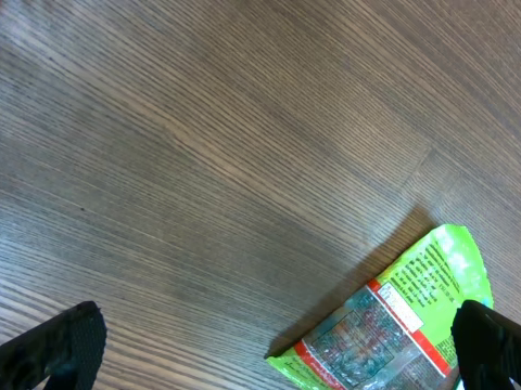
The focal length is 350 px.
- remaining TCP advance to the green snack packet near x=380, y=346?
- 123mm
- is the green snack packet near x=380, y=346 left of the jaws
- nope
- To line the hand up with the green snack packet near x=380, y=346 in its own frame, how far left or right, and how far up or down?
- right by 77mm; down by 153mm
